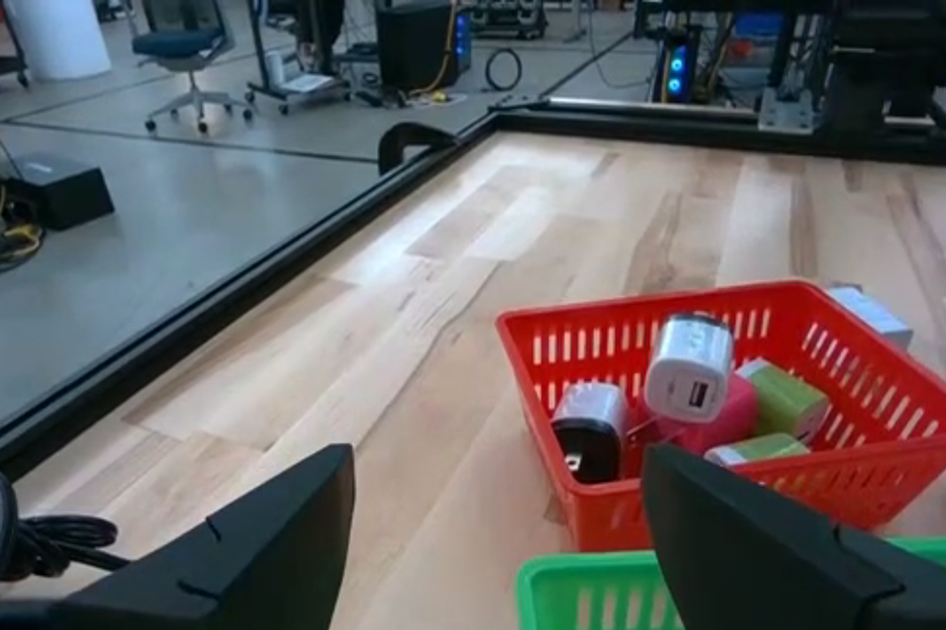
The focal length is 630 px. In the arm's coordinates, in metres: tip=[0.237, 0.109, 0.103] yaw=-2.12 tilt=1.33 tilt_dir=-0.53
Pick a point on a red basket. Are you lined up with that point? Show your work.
Red basket: at (904, 424)
Spot straight below the gripper: below the picture
Gap right in the picture ≈ 0.158 m
Gap up in the picture ≈ 0.102 m
Picture right, in the arm's axes = (cos(yaw), sin(yaw)) = (cos(-2.12), sin(-2.12)) = (-0.522, -0.853)
Picture up, in the arm's axes = (-sin(yaw), cos(yaw)) = (0.853, -0.522)
Move = gap right * picture right + gap up * picture up = 0.158 * (-0.522, -0.853) + 0.102 * (0.853, -0.522) = (0.005, -0.188) m
Goal = tip + move = (0.237, 0.109) + (0.005, -0.188) = (0.242, -0.079) m
Length of the move = sqrt(0.005^2 + (-0.188)^2) = 0.188 m
Lined up (within 0.02 m)? 0.188 >= 0.02, so no
